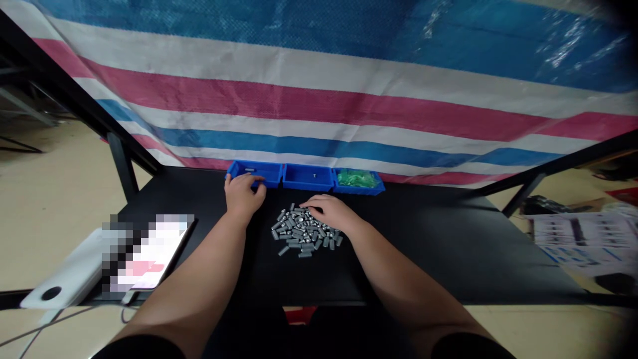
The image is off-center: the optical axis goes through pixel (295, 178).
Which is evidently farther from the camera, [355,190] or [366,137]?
[355,190]

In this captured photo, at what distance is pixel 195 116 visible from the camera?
1.020 feet

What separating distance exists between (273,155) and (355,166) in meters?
0.250

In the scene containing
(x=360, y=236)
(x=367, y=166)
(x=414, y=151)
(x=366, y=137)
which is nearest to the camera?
(x=360, y=236)

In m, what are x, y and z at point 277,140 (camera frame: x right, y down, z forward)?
(-0.045, -0.126, 0.384)

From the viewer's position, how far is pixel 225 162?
48.4cm

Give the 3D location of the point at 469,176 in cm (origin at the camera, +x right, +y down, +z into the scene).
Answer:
(63.9, -1.4, 57.2)

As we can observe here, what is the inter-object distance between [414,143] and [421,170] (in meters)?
0.169

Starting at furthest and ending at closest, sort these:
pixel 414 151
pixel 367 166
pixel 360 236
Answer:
pixel 367 166
pixel 414 151
pixel 360 236

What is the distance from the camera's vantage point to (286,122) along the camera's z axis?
32.4 centimetres

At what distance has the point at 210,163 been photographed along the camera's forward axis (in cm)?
48.8

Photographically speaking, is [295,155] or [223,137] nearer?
[223,137]

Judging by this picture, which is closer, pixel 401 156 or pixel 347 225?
pixel 347 225

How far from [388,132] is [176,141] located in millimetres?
507

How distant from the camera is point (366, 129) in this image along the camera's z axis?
1.141ft

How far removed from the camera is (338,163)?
46.9 cm

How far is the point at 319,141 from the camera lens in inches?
15.21

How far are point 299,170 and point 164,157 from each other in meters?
0.562

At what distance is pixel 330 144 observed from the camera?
395 millimetres

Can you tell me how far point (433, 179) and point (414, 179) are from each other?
0.088 m

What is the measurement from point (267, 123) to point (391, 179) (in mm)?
468

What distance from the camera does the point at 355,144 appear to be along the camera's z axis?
1.286 feet

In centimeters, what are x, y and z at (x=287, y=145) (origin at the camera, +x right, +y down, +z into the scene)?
(-2.1, -11.5, 39.9)
